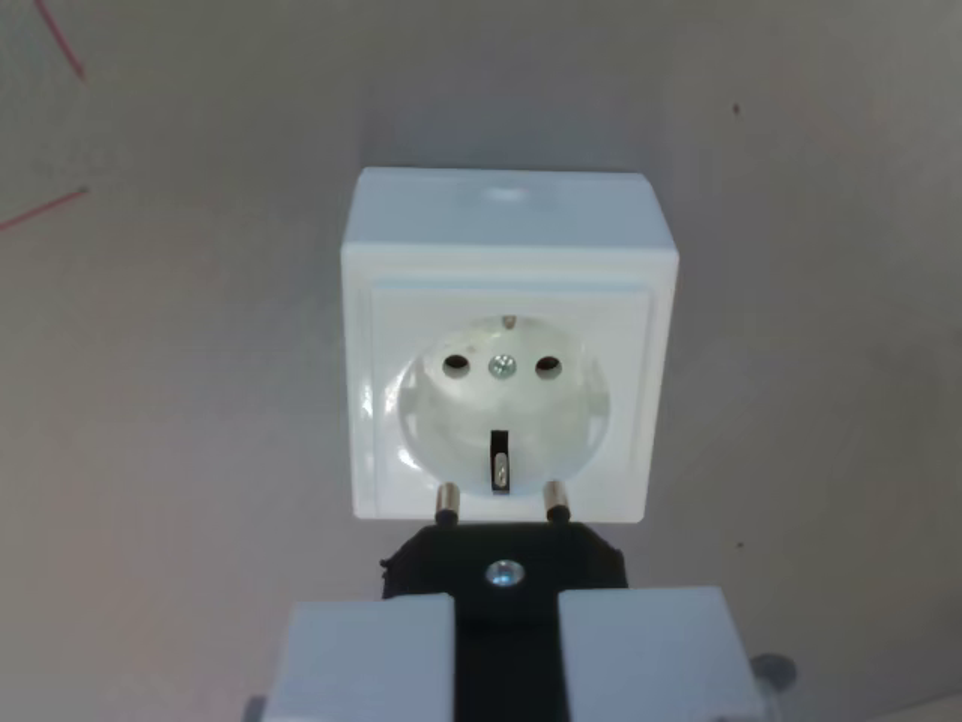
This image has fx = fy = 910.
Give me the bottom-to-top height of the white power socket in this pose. approximately 5.4cm
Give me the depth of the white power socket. approximately 17.9cm
